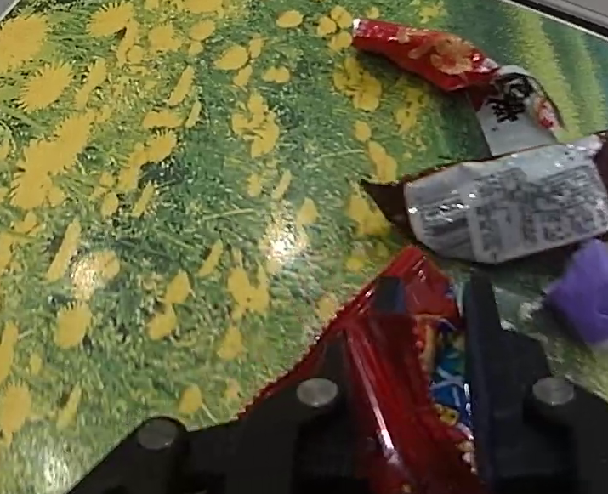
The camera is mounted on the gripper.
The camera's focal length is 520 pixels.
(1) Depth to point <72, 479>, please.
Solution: The depth is 12.7 centimetres.
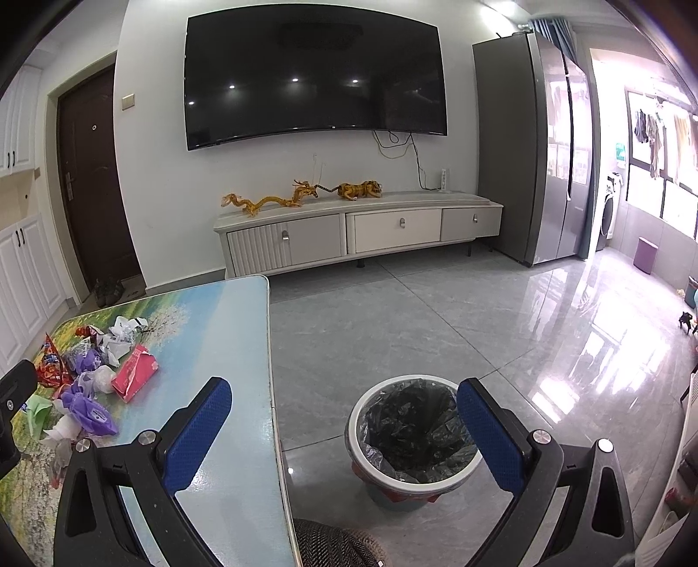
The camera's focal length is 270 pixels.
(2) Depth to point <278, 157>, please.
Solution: The depth is 128.4 centimetres.
